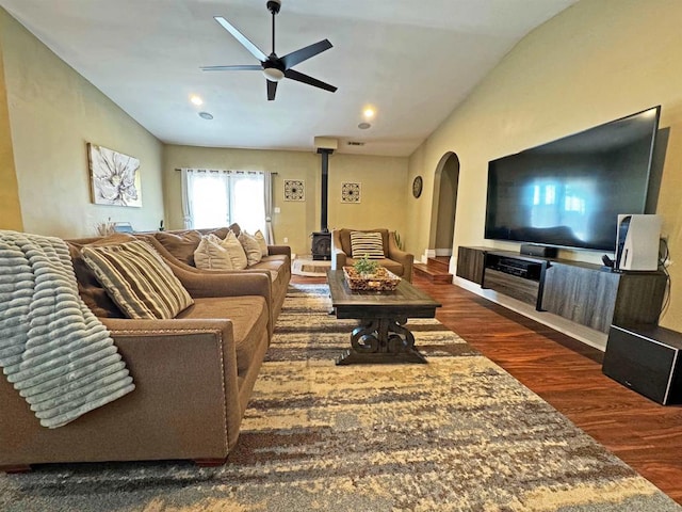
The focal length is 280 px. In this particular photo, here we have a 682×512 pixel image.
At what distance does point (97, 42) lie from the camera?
10.0 feet

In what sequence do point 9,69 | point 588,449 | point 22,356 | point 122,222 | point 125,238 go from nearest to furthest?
point 22,356, point 588,449, point 125,238, point 9,69, point 122,222

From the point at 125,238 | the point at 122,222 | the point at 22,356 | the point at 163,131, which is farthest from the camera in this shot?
the point at 163,131

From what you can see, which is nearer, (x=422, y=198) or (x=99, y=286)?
(x=99, y=286)

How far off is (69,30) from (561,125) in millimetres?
5061

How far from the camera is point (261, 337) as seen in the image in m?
1.72

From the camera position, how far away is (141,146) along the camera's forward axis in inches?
199

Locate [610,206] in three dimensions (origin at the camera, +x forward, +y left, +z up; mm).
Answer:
(2166, -2086, 384)

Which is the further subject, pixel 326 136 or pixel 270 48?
pixel 326 136

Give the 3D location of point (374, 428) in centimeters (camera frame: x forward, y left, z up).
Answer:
(135, -16, -83)

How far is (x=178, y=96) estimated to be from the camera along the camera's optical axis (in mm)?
4211

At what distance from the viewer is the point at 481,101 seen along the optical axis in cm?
396

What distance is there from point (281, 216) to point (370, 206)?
2.14m

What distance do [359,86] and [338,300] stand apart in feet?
11.5

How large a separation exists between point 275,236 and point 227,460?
5.72m

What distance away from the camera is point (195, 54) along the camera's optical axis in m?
3.35

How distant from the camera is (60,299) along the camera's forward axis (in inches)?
36.7

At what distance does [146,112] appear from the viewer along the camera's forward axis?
4.64 meters

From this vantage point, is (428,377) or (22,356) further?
(428,377)

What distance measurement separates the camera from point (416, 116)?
4852mm

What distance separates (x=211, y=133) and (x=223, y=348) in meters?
5.67

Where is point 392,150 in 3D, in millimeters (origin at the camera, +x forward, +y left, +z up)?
(6383, -1181, 2398)

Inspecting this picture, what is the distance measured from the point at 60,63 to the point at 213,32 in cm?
186
